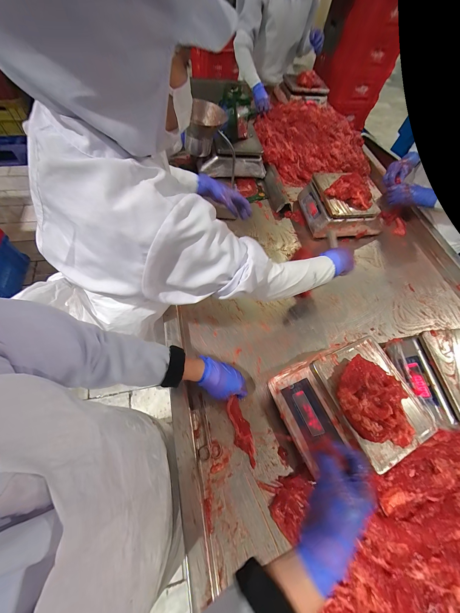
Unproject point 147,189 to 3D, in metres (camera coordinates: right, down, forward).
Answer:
(-0.111, -0.157, 0.306)

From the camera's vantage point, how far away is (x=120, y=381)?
38.2cm

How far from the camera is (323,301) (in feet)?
2.369

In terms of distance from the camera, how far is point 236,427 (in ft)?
1.670

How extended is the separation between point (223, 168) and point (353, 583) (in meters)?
1.169

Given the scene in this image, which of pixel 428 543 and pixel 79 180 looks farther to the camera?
pixel 428 543

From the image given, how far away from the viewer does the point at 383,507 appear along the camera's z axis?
0.459 meters

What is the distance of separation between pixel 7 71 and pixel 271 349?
63.3 centimetres

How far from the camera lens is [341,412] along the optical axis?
0.429 metres

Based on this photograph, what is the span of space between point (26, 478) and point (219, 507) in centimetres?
44.0

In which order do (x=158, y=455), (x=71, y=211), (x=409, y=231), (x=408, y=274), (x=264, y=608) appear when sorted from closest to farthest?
(x=264, y=608) < (x=71, y=211) < (x=158, y=455) < (x=408, y=274) < (x=409, y=231)

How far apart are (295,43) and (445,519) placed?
1993mm

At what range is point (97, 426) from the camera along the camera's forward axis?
0.226 meters

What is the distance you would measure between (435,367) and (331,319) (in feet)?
0.857

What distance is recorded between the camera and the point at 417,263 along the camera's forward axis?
824 mm

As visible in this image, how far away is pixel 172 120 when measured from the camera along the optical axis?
12.39 inches

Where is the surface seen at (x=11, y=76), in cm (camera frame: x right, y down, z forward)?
(-23.7, -24.9, 24.8)

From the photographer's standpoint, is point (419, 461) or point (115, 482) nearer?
point (115, 482)

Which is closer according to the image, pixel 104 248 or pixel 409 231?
pixel 104 248

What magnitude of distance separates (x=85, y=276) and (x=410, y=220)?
1136mm

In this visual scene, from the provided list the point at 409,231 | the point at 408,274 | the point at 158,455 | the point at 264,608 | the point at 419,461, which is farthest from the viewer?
the point at 409,231

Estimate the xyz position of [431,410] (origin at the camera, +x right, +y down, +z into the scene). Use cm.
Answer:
(47.6, 24.5, 54.0)

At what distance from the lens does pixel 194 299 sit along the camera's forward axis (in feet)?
1.442
